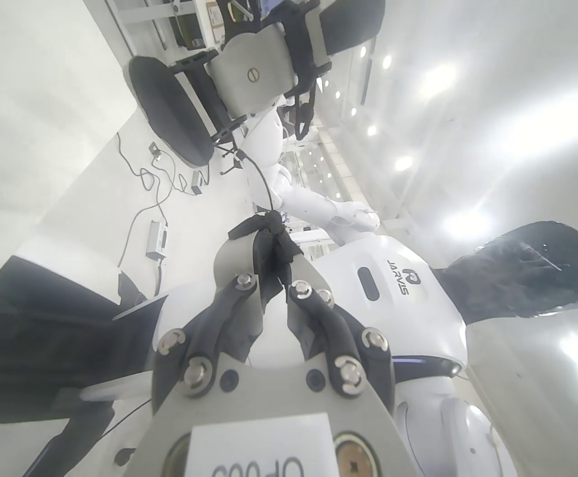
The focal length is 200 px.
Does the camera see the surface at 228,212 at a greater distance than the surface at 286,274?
Yep.
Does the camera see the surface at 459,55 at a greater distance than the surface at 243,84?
Yep.
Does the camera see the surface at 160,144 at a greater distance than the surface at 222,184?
Nope.
